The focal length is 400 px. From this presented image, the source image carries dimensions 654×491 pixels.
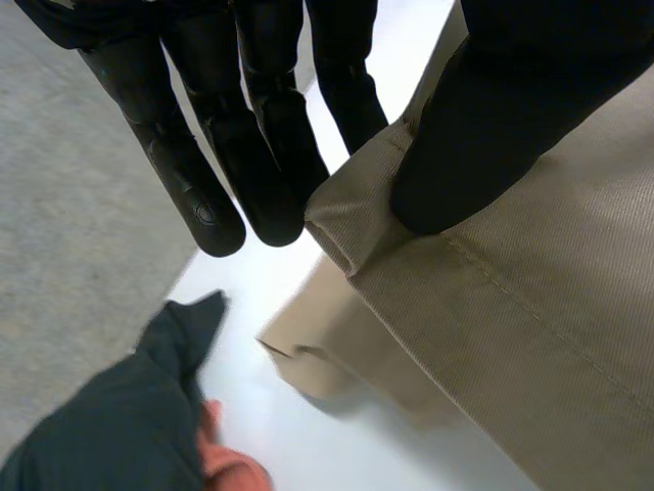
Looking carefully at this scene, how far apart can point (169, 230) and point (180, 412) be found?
1.282 ft

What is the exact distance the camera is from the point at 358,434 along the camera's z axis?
0.232 meters

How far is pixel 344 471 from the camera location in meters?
0.225

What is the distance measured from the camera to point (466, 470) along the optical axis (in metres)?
0.184

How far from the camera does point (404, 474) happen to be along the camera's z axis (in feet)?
0.662

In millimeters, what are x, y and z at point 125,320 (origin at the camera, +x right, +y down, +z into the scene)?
(-306, 108, 601)

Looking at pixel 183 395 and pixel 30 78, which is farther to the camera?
pixel 30 78

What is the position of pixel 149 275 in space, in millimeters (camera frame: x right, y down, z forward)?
(-274, 41, 615)

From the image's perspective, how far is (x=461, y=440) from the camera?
193 mm

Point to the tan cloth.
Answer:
(531, 308)

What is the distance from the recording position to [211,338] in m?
0.408

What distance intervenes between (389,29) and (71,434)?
0.597 m

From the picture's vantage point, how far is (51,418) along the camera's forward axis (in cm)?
28.4

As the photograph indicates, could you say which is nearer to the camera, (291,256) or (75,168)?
(291,256)

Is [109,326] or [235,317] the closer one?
[235,317]

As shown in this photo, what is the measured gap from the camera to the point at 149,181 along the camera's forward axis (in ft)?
1.976

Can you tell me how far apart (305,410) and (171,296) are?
366 millimetres

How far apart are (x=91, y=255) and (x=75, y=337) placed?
0.118 meters
